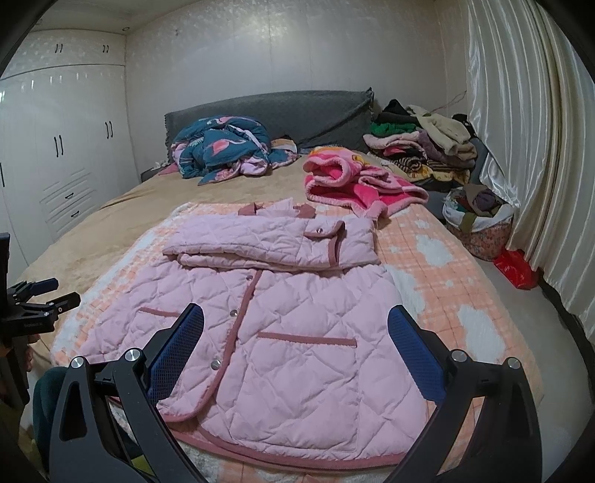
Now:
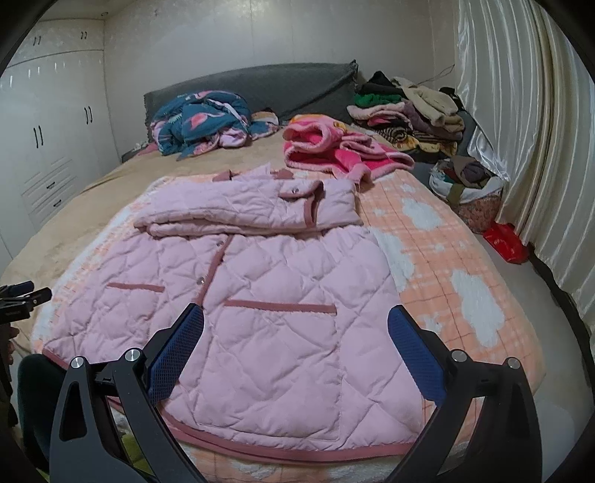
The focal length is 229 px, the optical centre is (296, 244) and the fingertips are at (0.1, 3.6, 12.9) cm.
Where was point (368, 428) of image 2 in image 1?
[380, 441]
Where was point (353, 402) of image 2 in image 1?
[369, 419]
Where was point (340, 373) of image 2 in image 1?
[358, 396]
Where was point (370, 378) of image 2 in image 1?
[384, 400]
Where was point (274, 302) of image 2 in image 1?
[302, 335]
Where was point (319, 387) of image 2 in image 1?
[342, 407]
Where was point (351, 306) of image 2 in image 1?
[369, 340]
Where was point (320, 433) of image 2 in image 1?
[341, 445]
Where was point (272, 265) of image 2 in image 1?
[299, 302]
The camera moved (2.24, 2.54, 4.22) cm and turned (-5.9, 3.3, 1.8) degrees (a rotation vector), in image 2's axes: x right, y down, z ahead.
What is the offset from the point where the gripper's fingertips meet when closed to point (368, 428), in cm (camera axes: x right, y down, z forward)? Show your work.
Same point in image 1: (380, 441)
Lens distortion: too large to triangulate
Depth by eye ~ 15.4 cm
Right of the camera ~ 6.8 cm
Down from the camera ~ 17.4 cm
From the fingertips = (right, down, depth) - fingertips = (6.8, 17.4, 15.4) - (0.1, 3.6, 12.9) = (6.7, 13.8, 2.5) cm
Is that point where the fingertips would close? no
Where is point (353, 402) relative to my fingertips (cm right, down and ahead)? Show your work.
Same point in image 1: (369, 419)
Lens distortion: too large to triangulate
Depth by eye ~ 17.6 cm
Right of the camera ~ 5.5 cm
Down from the camera ~ 15.2 cm
From the fingertips = (right, down, depth) - fingertips = (5.5, 15.2, 17.6) - (0.1, 3.6, 12.9) = (5.4, 11.6, 4.7) cm
Is that point where the fingertips would close? no
